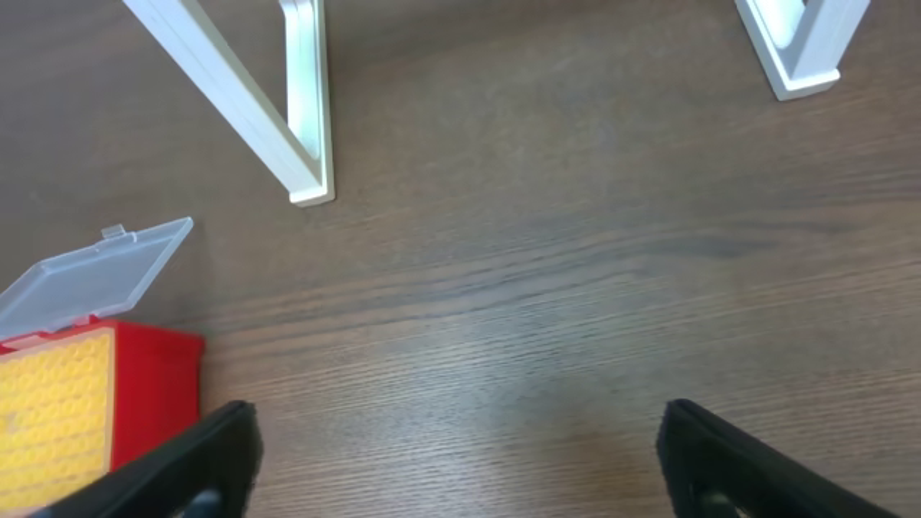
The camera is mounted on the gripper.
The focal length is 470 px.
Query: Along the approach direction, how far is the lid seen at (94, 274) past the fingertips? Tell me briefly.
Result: 20.1 cm ahead.
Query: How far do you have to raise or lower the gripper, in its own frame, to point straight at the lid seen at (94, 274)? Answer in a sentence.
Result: Move 8.5 cm down.
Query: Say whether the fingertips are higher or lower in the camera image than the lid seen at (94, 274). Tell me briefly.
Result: The fingertips are lower in the camera image.
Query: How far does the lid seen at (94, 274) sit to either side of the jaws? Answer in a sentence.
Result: That's 25.3 cm left.
